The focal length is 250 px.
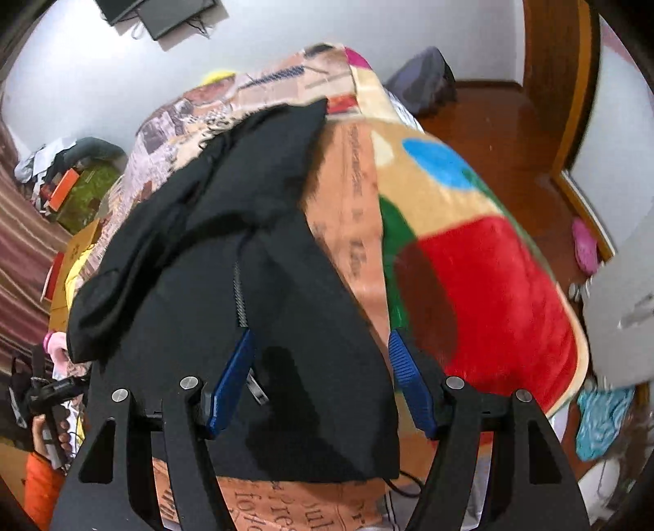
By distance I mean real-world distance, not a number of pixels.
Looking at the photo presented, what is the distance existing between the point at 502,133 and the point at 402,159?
50.29 inches

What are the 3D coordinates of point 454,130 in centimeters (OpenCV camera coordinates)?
(69.4, -71.2, 100.3)

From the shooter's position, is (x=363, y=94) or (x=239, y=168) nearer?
(x=239, y=168)

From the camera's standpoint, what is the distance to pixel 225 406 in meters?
0.069

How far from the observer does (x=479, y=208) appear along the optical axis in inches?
7.15

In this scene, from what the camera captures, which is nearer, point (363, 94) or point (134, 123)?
point (363, 94)

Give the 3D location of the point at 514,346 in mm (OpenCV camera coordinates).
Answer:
(122, 47, 116)

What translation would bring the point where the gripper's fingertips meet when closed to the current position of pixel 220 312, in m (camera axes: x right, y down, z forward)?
(-0.063, -0.010, 0.019)

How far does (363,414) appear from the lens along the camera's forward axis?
0.105 m

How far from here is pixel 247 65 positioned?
1024mm

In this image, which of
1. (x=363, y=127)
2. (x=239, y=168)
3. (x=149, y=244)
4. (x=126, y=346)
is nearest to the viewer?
(x=126, y=346)

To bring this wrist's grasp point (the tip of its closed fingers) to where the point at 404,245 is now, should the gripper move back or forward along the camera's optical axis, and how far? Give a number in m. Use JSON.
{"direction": "forward", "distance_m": 0.044}

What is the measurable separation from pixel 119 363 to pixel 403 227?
0.877 ft

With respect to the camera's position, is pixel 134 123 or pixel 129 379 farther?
pixel 134 123

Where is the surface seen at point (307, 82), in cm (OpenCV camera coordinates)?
(-2.8, -49.7, 53.1)

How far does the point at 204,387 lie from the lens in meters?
0.068

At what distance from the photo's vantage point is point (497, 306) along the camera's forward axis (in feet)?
0.436

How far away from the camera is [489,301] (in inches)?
5.37

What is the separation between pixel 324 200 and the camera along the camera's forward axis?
210 mm

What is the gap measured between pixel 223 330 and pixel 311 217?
4.37 inches

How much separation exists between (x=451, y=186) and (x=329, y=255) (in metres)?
0.143

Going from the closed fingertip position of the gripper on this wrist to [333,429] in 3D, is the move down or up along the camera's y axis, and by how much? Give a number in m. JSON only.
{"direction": "down", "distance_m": 0.040}

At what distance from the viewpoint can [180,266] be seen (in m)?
0.185

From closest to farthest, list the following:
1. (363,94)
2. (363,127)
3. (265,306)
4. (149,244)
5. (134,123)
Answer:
(265,306), (149,244), (363,127), (363,94), (134,123)

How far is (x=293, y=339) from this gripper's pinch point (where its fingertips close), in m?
0.015

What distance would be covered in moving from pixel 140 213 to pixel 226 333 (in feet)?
0.676

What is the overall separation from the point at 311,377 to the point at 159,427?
0.259ft
